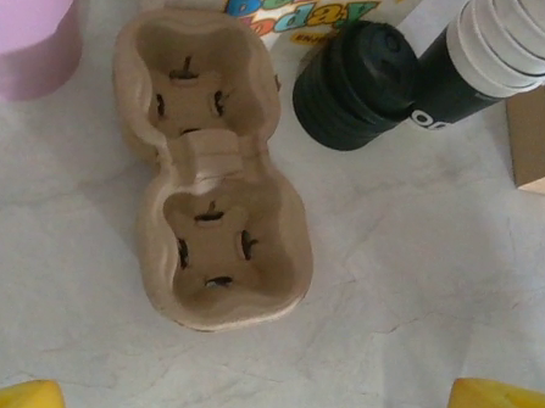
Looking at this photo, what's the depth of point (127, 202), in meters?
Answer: 0.361 meters
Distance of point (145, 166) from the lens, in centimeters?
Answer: 37.5 centimeters
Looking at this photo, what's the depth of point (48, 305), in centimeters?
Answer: 32.2 centimeters
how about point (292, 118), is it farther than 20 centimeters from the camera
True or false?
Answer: true
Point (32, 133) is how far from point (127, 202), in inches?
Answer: 3.4 inches
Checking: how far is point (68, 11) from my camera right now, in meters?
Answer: 0.312 meters
